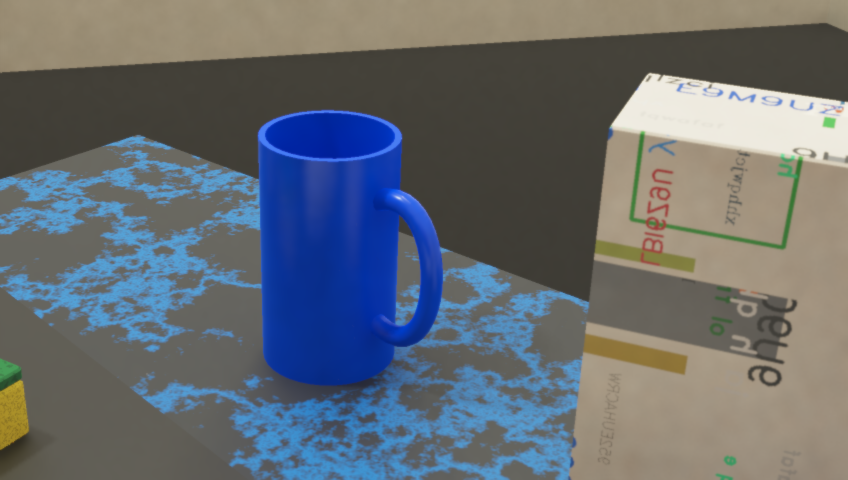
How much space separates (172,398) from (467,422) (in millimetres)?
137

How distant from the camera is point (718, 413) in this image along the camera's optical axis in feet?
1.201

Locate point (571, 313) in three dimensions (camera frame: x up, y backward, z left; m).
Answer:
(-0.040, -0.625, -0.079)

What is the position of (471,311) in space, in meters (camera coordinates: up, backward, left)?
(-0.038, -0.623, -0.025)

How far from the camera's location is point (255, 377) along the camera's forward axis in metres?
0.556

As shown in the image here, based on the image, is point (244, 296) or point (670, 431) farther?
point (244, 296)

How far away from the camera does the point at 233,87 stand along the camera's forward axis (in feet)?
11.215

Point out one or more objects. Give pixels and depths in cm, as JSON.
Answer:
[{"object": "mug", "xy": [337, 247], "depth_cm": 52.1}]

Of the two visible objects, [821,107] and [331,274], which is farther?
[331,274]

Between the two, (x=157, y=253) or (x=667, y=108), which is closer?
(x=667, y=108)

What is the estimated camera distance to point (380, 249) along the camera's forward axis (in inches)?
21.00

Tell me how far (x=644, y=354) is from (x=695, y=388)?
0.019 meters

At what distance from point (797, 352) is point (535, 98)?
10.275 feet

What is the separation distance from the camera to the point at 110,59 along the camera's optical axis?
11.645 ft

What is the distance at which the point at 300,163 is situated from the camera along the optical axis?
50.5cm

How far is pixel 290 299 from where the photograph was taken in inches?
21.12

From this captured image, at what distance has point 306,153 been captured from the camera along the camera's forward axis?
0.564m

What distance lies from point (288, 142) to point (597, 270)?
23.4 centimetres
